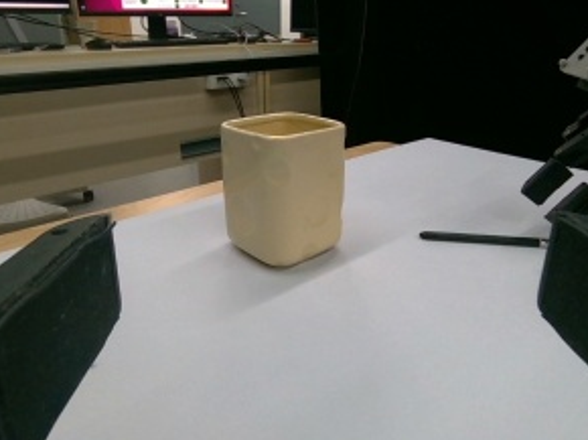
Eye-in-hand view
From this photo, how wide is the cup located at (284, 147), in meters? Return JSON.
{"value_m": 0.098}

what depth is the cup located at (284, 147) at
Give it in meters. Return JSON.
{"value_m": 0.312}

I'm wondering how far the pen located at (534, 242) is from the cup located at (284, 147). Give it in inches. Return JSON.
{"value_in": 9.6}

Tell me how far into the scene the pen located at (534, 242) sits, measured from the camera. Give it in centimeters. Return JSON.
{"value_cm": 38.5}

